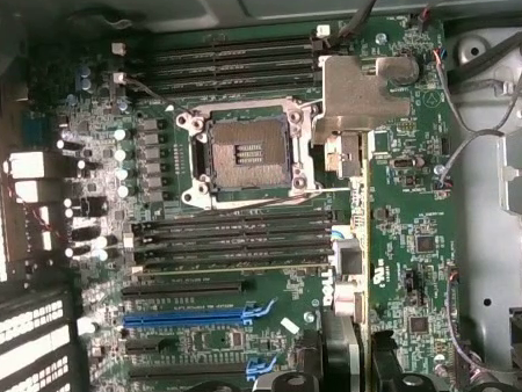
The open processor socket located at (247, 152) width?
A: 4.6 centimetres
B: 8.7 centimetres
B

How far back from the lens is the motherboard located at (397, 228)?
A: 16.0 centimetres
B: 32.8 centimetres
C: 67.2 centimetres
B

